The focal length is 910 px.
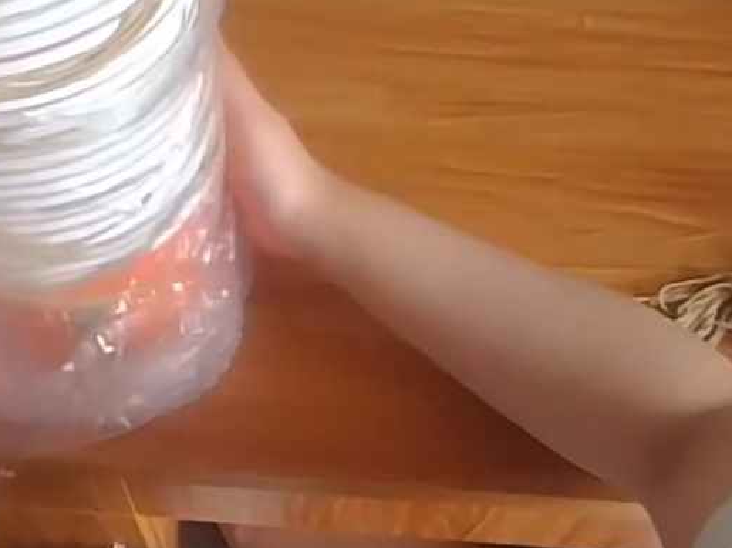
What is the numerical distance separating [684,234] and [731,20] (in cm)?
21.9

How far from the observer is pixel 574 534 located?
670 millimetres

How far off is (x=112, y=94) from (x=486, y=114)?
0.41 meters

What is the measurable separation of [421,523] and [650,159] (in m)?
0.31

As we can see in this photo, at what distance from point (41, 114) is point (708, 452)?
0.33 metres

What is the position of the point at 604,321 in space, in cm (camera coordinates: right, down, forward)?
(11.7, 2.4, 45.3)

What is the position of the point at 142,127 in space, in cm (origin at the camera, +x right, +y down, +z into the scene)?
(-9.2, -6.0, 37.4)

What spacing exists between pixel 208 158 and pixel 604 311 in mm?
207

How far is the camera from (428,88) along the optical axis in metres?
0.71

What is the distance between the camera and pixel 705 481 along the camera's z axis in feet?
1.40

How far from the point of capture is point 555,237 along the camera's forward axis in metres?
0.64

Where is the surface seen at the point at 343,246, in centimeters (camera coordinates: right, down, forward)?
(-1.3, -1.4, 48.3)

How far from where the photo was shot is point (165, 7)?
35.4cm

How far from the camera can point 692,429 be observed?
1.408 ft

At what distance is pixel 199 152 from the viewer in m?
0.42

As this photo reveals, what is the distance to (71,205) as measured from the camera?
374mm

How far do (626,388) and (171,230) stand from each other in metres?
0.23

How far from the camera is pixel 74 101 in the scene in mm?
338
